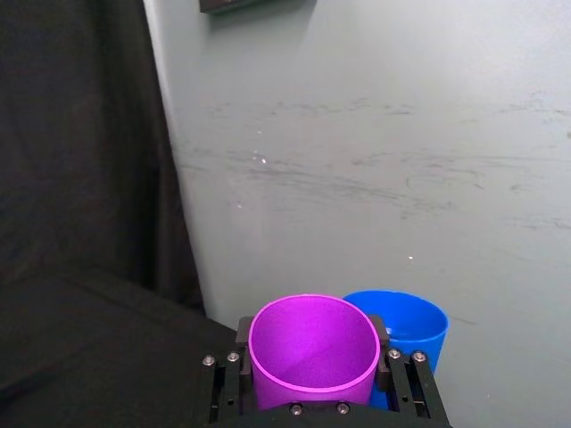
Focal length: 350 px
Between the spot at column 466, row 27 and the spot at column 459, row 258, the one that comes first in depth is the spot at column 466, row 27.
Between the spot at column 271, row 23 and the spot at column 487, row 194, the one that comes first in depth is the spot at column 487, row 194.
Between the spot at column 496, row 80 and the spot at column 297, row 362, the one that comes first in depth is the spot at column 297, row 362.
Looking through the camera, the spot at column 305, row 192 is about 0.697 m away.
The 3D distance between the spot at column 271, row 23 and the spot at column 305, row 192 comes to 0.317 m.
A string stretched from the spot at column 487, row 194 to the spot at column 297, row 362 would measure 0.440 m.
